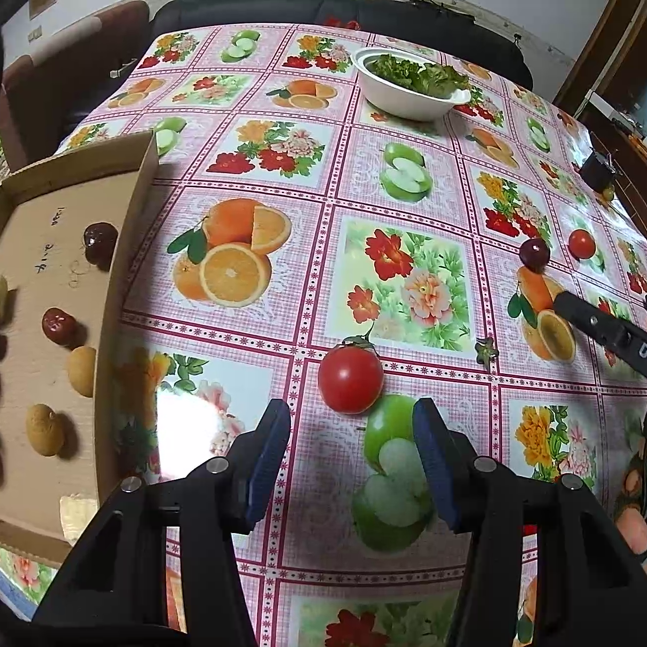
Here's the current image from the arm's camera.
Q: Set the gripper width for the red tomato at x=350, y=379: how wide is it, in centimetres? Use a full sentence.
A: To fit around the red tomato at x=350, y=379, the fingers should spread 3.3 cm.
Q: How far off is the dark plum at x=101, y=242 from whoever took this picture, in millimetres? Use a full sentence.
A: From where the picture was taken, the dark plum at x=101, y=242 is about 143 mm away.
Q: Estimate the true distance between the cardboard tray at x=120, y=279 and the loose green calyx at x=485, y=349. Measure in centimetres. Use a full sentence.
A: Measured point to point, the cardboard tray at x=120, y=279 and the loose green calyx at x=485, y=349 are 23.0 cm apart.
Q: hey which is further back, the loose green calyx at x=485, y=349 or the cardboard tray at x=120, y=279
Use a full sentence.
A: Seen from the camera, of the loose green calyx at x=485, y=349 and the cardboard tray at x=120, y=279 the further one is the loose green calyx.
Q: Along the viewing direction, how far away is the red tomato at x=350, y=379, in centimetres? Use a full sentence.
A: Along the camera's viewing axis, the red tomato at x=350, y=379 is 14.1 cm out.
